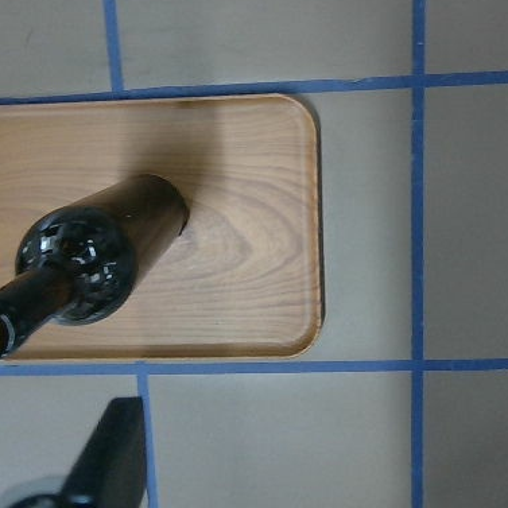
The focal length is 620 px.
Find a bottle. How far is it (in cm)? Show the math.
Pixel: (82, 258)
Opposite edges: (27, 233), (118, 307)
Size in pixels = sqrt((118 - 27)^2 + (307 - 233)^2) = 117 px
Physical size ≈ 6.9 cm
Depth = focal length * physical size / size in pixels = 620 * 6.9 / 117 = 36.6 cm
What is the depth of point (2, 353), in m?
0.297
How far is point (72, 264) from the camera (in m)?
0.350
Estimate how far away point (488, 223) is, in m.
0.510
